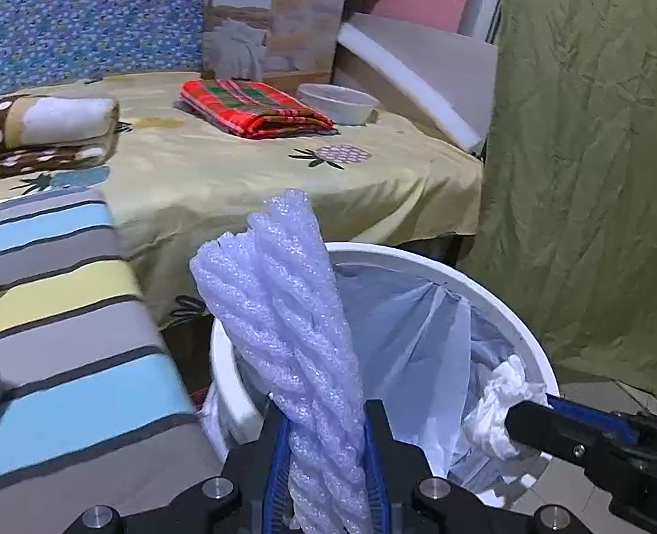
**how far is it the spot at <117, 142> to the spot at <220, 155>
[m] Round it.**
0.22m

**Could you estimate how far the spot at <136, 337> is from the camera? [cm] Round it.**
22cm

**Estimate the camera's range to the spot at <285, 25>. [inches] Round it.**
41in

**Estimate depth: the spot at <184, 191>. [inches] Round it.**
21in

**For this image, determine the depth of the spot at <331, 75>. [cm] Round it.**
130cm

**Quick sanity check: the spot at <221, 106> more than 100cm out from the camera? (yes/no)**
No

